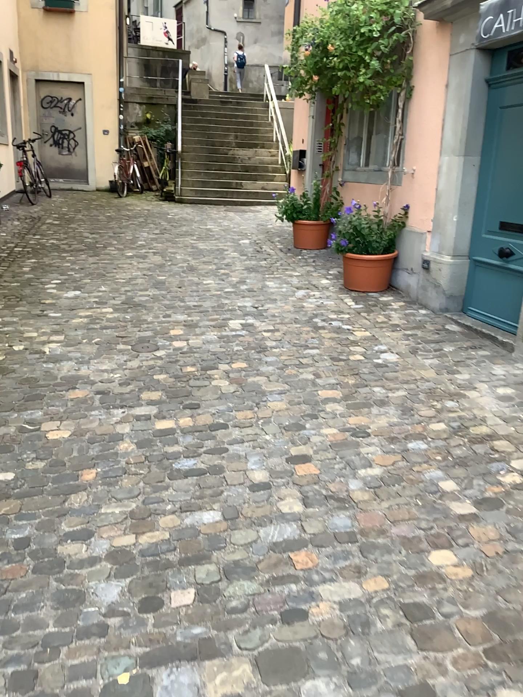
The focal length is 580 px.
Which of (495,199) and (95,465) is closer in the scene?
(95,465)

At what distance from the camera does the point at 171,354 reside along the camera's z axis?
389 cm

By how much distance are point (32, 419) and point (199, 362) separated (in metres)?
1.12

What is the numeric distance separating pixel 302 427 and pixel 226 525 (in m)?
0.87

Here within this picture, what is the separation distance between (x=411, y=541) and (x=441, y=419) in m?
1.06

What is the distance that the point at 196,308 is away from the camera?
16.0 feet

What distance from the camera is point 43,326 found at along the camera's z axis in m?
4.28

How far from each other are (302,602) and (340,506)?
1.82 ft

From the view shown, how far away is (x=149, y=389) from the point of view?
3.39 meters

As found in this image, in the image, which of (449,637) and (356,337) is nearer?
(449,637)

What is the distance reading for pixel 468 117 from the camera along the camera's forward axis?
4.93m

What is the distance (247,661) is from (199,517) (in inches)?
27.2

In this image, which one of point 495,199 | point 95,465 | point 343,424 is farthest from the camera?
point 495,199

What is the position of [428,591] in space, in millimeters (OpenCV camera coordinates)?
(558, 834, 1941)

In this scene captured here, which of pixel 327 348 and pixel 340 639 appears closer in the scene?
pixel 340 639

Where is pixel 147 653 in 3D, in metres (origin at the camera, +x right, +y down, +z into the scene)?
(-0.33, 0.91, 1.70)

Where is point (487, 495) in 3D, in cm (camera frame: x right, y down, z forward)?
(96, 65, 246)

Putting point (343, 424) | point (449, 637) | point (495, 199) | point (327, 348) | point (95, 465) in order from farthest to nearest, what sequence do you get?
point (495, 199) > point (327, 348) > point (343, 424) > point (95, 465) > point (449, 637)

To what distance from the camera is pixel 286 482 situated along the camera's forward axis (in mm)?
2549

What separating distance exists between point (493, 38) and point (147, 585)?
10.3ft

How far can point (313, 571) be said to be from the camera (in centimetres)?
203

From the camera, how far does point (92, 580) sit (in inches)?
77.7

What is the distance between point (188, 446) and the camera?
281 centimetres
